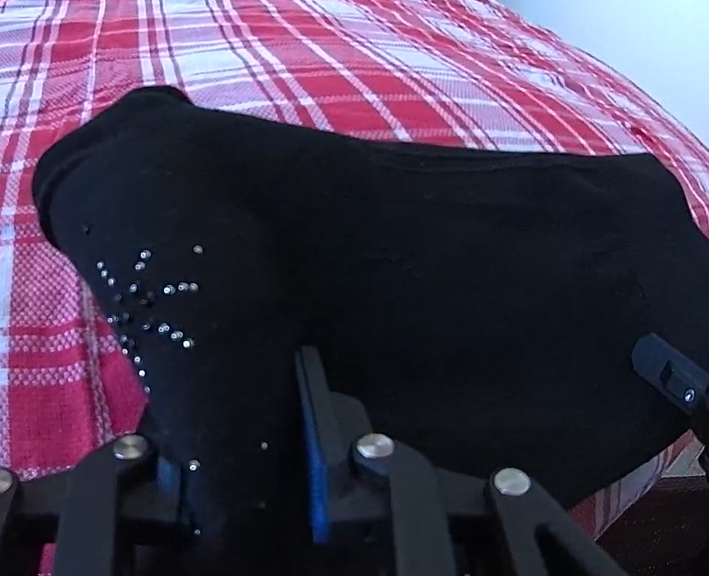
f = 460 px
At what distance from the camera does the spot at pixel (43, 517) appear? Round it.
I'd estimate 2 inches.
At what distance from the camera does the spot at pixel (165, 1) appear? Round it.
I'd estimate 14 inches.
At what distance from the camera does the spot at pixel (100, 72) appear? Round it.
I'd estimate 10 inches.
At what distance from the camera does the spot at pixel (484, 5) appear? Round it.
I'd estimate 27 inches.
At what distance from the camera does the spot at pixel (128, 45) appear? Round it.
I'd estimate 11 inches.
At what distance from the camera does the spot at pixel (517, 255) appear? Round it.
I'd estimate 7 inches.
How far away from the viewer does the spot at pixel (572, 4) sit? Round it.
54 inches.
